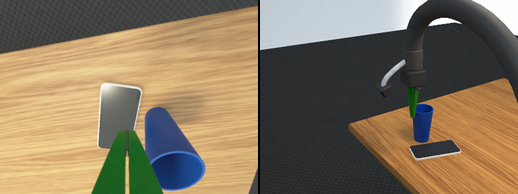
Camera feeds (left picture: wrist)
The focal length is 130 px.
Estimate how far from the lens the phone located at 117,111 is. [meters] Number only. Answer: 0.240
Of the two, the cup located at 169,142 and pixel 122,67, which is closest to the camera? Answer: cup located at 169,142
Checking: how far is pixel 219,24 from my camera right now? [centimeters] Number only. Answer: 18.7
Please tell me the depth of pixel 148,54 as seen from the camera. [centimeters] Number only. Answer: 20.6
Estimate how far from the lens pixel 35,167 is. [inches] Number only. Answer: 12.6
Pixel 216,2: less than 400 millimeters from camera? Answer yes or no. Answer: no
